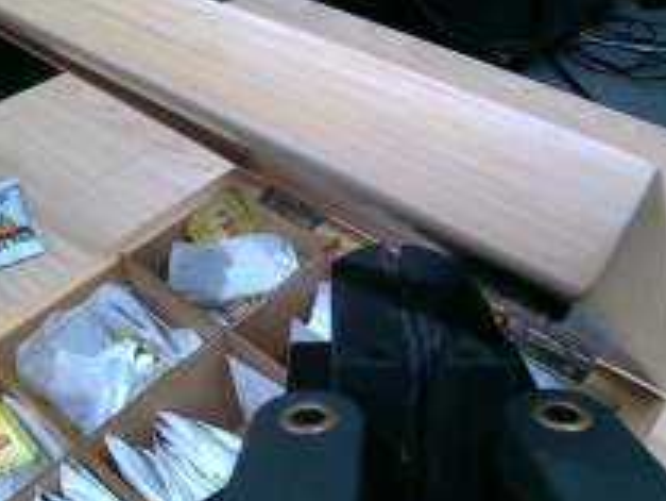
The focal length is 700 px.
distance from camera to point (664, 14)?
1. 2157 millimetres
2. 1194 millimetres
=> 1
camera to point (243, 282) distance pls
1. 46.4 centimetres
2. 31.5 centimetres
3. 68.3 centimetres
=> 2
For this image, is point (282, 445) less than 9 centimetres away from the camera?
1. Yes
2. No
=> 1
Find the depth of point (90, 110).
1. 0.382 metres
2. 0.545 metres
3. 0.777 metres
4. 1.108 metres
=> 2
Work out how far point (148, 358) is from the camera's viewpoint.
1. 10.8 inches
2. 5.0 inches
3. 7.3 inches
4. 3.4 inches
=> 1
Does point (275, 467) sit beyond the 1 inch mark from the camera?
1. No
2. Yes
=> 2
